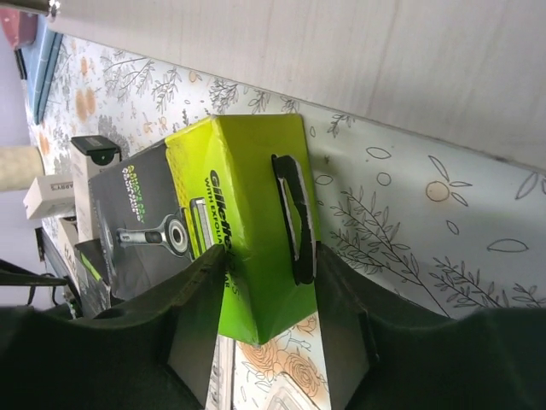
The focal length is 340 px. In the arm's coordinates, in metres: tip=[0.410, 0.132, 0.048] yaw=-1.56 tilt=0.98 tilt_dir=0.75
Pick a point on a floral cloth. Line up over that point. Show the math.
Floral cloth: pixel (440, 222)
Going straight down, the gripper lands at: (270, 251)
Error right in the image: about 0.058 m
Error up in the image: about 0.017 m
Image right, in the arm's axes = (cos(yaw), sin(yaw)) = (cos(-1.56), sin(-1.56)) = (0.011, -1.000)
Image up, in the arm's axes = (-sin(yaw), cos(yaw)) = (1.000, 0.011)
Move = error right * image right + error up * image up = 0.058 * (0.011, -1.000) + 0.017 * (1.000, 0.011) = (0.018, -0.058) m
Target = tip + move = (0.410, 0.132) + (0.018, -0.058) = (0.428, 0.074) m
Length of the move = sqrt(0.018^2 + (-0.058)^2) = 0.061 m
Lined up to begin with (within 0.02 m)? 0.061 >= 0.02, so no
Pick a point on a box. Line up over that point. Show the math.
Box: pixel (94, 153)
Going straight down, the gripper lands at: (270, 251)
Error right in the image: about -0.258 m
Error up in the image: about 0.036 m
Image right, in the arm's axes = (cos(yaw), sin(yaw)) = (cos(-1.56), sin(-1.56)) = (0.011, -1.000)
Image up, in the arm's axes = (-sin(yaw), cos(yaw)) = (1.000, 0.011)
Move = error right * image right + error up * image up = -0.258 * (0.011, -1.000) + 0.036 * (1.000, 0.011) = (0.033, 0.258) m
Target = tip + move = (0.410, 0.132) + (0.033, 0.258) = (0.443, 0.390) m
Length of the move = sqrt(0.033^2 + 0.258^2) = 0.260 m
Lined up to begin with (within 0.02 m)? 0.260 >= 0.02, so no
